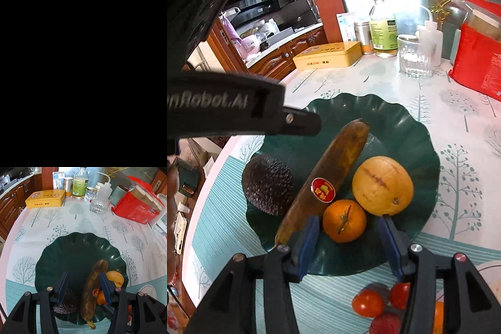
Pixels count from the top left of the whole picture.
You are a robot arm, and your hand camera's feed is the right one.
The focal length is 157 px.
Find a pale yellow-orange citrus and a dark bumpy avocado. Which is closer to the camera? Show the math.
Pale yellow-orange citrus: at (381, 184), depth ≈ 11.7 cm
Dark bumpy avocado: at (268, 187), depth ≈ 13.9 cm
Comparison: 11.7 < 13.9
Closer to the camera: pale yellow-orange citrus
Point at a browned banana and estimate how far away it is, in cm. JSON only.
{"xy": [327, 180], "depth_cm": 14.3}
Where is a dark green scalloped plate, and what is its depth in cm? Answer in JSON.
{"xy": [412, 133], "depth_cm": 17.3}
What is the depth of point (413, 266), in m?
0.068
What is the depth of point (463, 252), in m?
0.120
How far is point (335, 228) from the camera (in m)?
0.127
